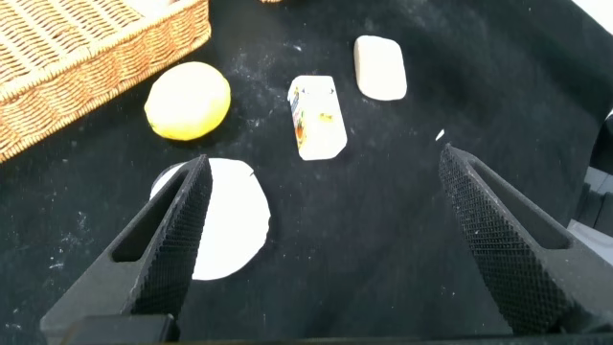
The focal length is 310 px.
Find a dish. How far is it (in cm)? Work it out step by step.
Pixel: (230, 230)
Edge pixels: (226, 276), (243, 162)
Size in pixels = sqrt((243 - 226)^2 + (276 - 162)^2) = 115 px
True size: about 10.2 cm
Depth = focal length * true size / size in pixels = 310 * 10.2 / 115 = 27.5 cm
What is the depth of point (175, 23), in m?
0.297
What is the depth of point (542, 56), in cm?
50.3
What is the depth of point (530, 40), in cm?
51.0
